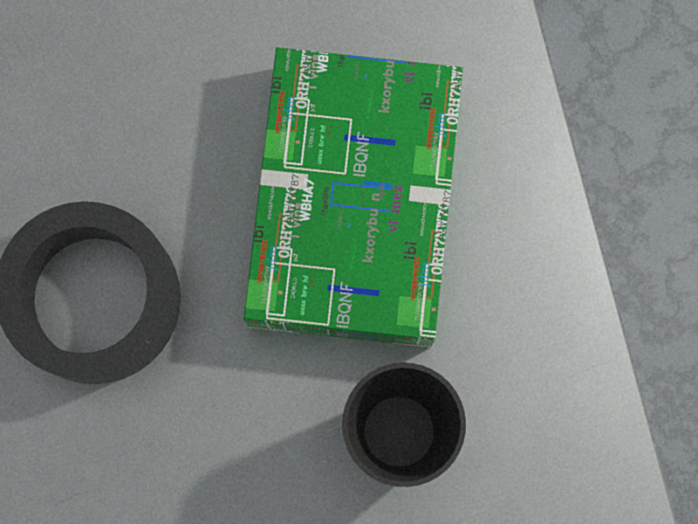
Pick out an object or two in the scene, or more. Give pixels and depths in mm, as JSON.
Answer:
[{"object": "cup", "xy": [404, 424], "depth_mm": 1034}]

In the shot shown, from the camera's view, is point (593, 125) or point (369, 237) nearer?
point (369, 237)

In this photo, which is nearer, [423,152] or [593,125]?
[423,152]

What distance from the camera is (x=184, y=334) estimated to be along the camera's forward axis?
1.05m

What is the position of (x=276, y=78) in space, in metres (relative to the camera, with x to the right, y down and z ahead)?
(-0.044, -0.111, 1.018)

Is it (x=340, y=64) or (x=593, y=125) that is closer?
(x=340, y=64)

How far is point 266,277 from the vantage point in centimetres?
100.1

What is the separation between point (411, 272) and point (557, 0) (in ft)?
3.29

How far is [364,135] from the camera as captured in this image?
101.3cm

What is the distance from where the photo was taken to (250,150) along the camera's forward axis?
1.06 m

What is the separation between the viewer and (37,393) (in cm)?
104.1

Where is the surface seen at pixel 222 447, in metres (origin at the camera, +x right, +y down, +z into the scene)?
(-0.078, 0.114, 1.036)

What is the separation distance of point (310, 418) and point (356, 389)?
0.11m

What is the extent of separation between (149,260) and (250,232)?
79 mm

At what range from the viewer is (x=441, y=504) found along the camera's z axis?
3.383 feet

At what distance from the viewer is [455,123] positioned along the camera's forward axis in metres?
1.01

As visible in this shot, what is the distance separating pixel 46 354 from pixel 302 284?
0.516 feet

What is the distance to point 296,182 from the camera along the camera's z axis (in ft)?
3.31
